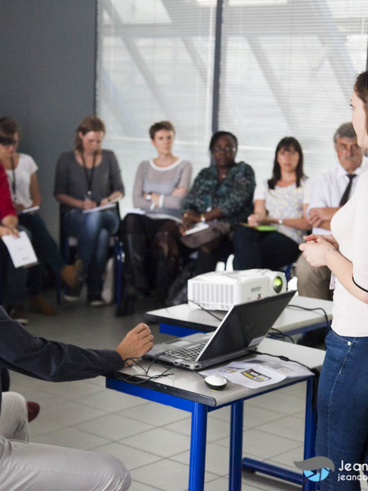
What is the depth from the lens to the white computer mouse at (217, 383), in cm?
208.8
